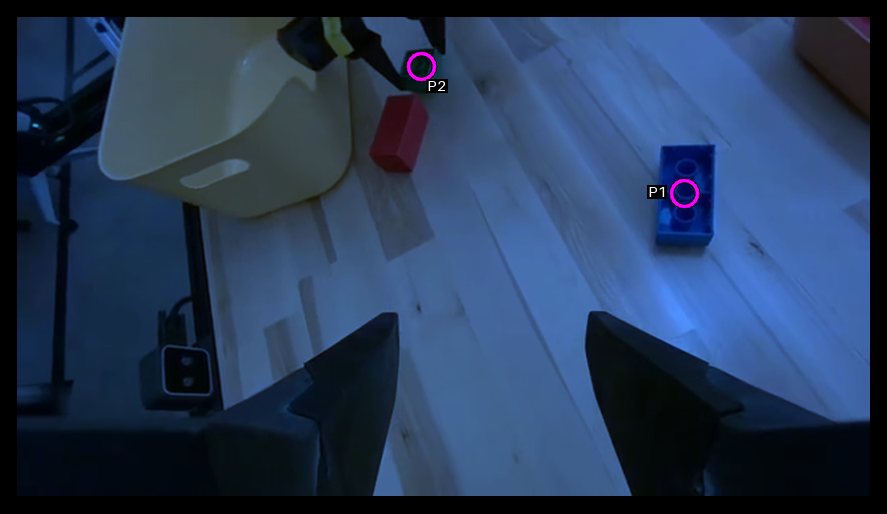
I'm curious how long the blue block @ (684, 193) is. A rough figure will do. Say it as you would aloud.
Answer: Seven centimetres
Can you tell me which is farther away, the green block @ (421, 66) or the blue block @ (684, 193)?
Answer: The green block
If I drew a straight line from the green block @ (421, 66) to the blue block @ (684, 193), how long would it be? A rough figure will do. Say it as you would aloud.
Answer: Twenty-five centimetres
